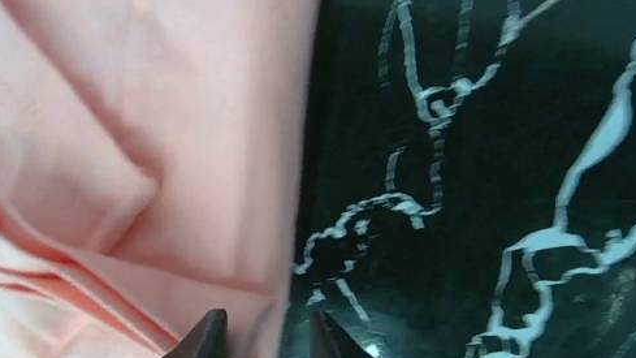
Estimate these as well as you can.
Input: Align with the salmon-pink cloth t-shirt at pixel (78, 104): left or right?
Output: Left.
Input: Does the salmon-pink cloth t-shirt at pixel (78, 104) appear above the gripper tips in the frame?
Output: Yes.
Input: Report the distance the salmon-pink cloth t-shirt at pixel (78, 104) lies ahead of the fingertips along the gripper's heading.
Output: 0.092 meters.
